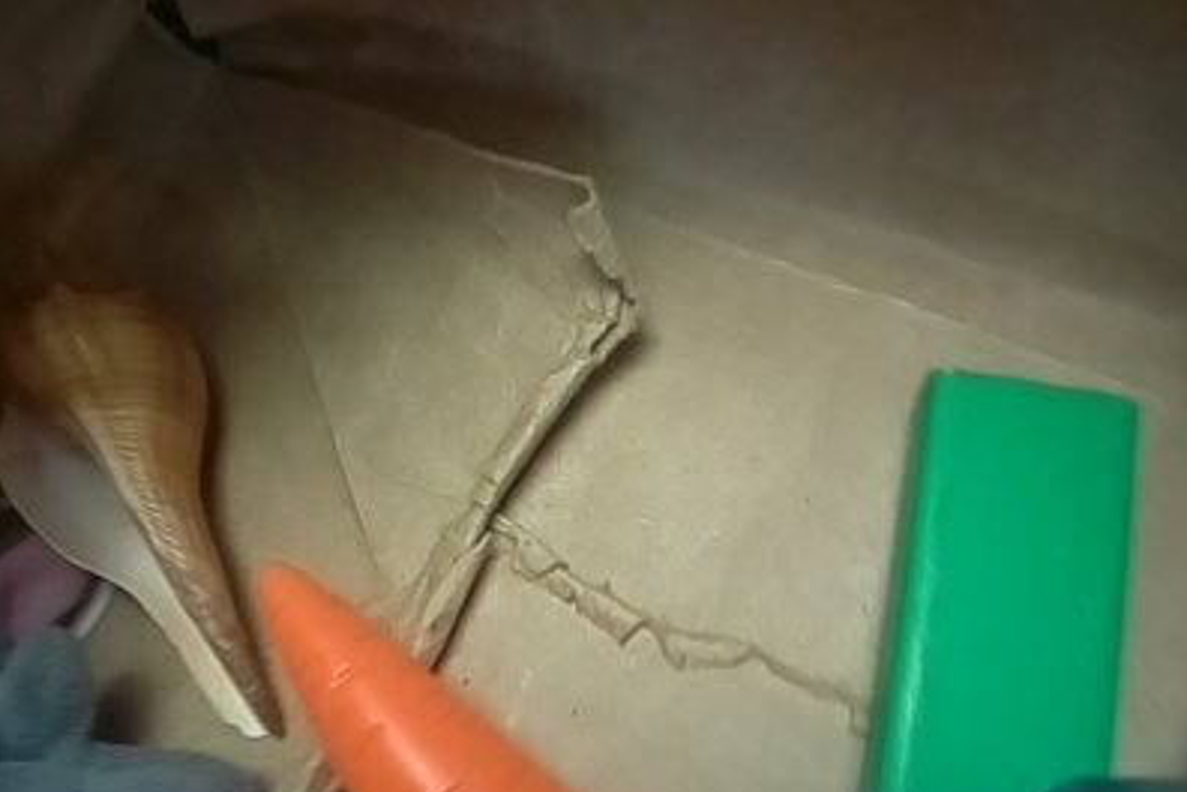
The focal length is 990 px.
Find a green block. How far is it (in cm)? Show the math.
Location: (993, 715)
Edges: (895, 593), (1121, 621)
Size in pixels = √((1121 − 895)² + (621 − 593)²) = 228 px
Physical size ≈ 2.9 cm
Depth = focal length × physical size / size in pixels = 990 × 2.9 / 228 = 12.6 cm
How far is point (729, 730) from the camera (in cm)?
14.6
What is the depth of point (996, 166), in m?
0.150
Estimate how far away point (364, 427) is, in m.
0.162
